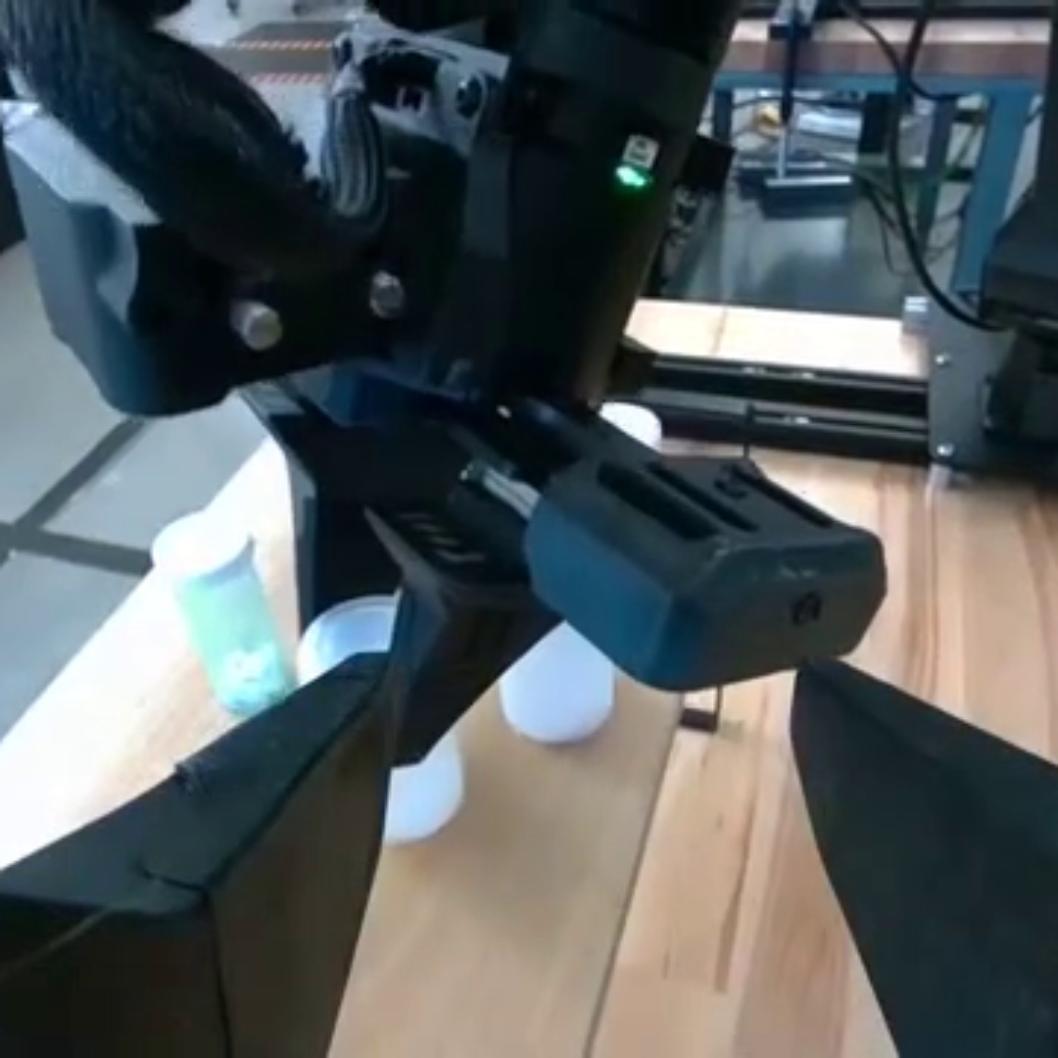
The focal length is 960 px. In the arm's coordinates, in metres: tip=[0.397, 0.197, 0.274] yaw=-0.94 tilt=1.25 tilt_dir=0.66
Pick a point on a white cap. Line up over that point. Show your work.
White cap: at (195, 548)
Where the gripper would land: below the picture
Offset right in the picture ≈ -0.109 m
Offset up in the picture ≈ 0.129 m
Picture right, in the arm's axes = (cos(yaw), sin(yaw)) = (cos(-0.94), sin(-0.94)) = (0.590, -0.808)
Picture up, in the arm's axes = (-sin(yaw), cos(yaw)) = (0.808, 0.590)
Move = offset right × picture right + offset up × picture up = -0.109 × (0.590, -0.808) + 0.129 × (0.808, 0.590) = (0.040, 0.164) m
Target = tip + move = (0.397, 0.197) + (0.040, 0.164) = (0.437, 0.361) m
Length of the move = √(0.040² + 0.164²) = 0.169 m
Lined up before moving (within 0.02 m)? 0.169 ≥ 0.02, so no
